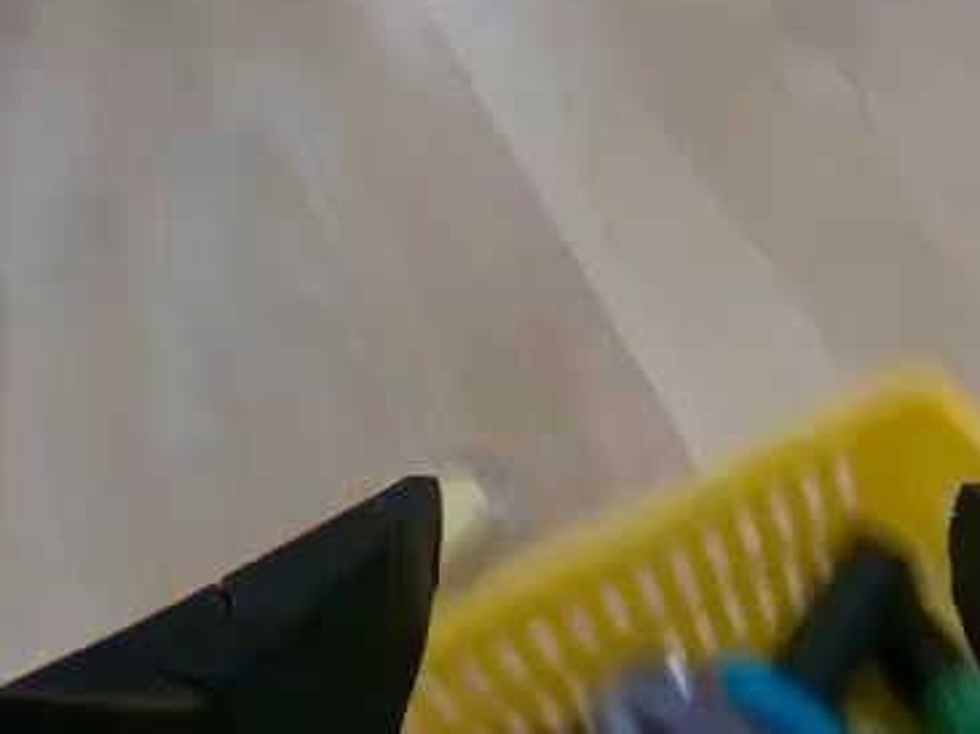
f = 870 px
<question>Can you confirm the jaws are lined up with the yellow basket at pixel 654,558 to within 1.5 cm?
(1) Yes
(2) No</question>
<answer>2</answer>
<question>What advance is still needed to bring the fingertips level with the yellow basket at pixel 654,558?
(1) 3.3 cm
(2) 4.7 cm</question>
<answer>1</answer>
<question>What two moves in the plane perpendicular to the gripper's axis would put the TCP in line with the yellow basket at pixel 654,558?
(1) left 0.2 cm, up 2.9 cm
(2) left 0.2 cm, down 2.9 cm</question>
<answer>2</answer>
